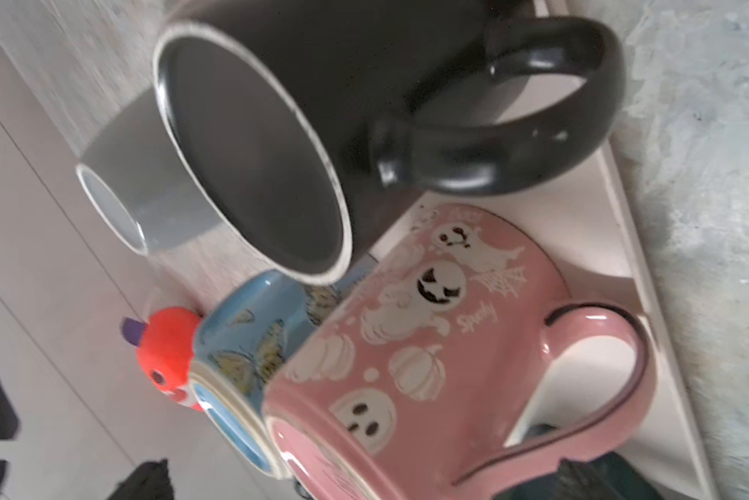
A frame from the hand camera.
Turn the image upside down: which of the glossy handle at pixel column 500, row 157 or the pink mug at pixel column 398, row 400 would now appear lower?

the glossy handle

Picture a shutter sliding up over the image from the bottom. Which gets covered first: the glossy handle at pixel column 500, row 157 or the pink mug at pixel column 398, row 400?

the pink mug

To move the glossy handle at pixel column 500, row 157 to the centre of the picture, should it be slid left or right?

left

